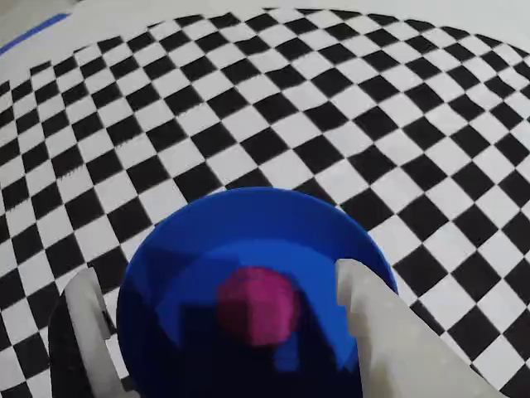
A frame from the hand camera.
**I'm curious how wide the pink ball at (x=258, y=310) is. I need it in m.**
0.03

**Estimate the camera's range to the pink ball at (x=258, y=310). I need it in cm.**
18

